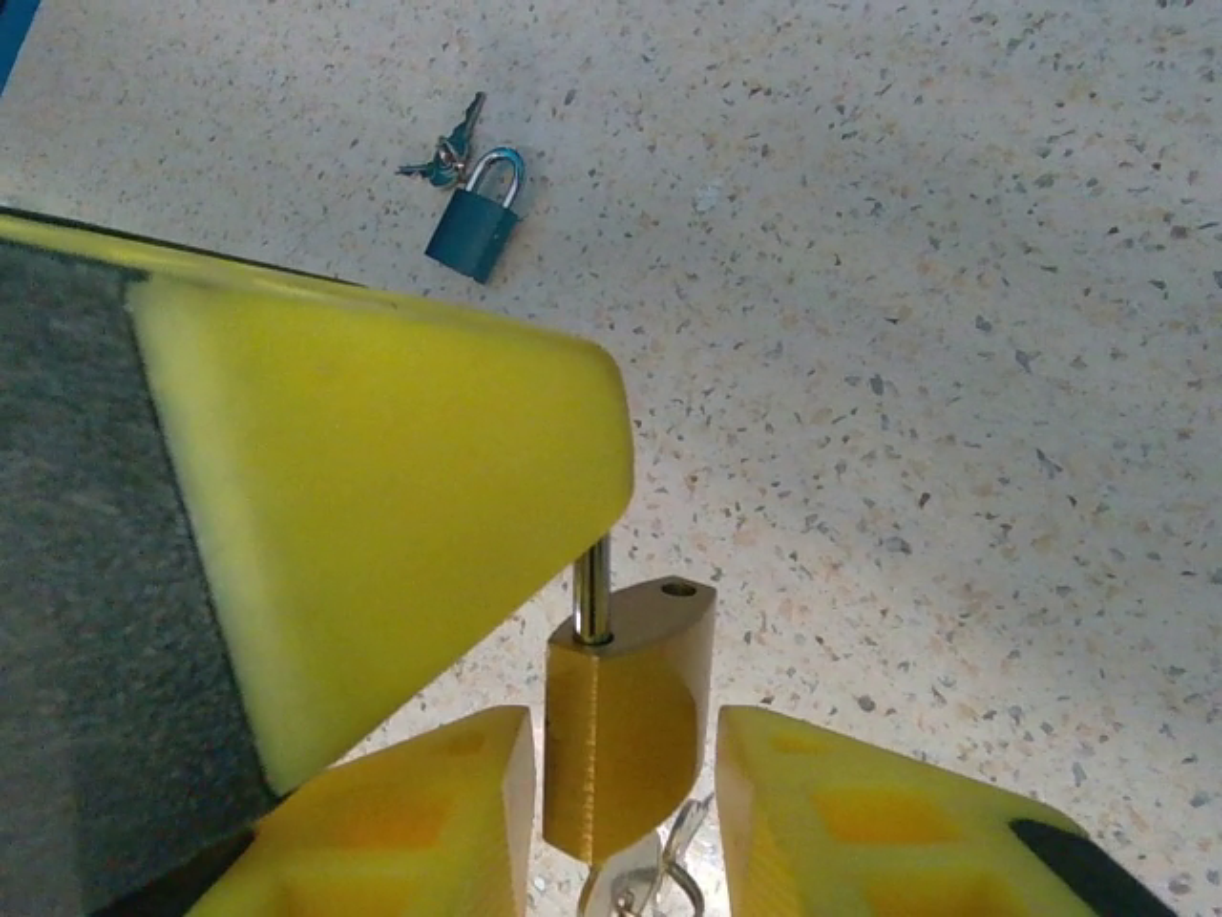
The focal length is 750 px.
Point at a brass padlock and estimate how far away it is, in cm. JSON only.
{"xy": [631, 688], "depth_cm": 8.9}
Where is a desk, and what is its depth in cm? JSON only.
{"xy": [917, 289], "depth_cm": 17.8}
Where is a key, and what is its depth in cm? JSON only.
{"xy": [457, 146], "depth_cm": 25.0}
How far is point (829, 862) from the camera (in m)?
0.058
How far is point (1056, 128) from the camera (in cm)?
16.9
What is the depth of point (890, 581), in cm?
17.1
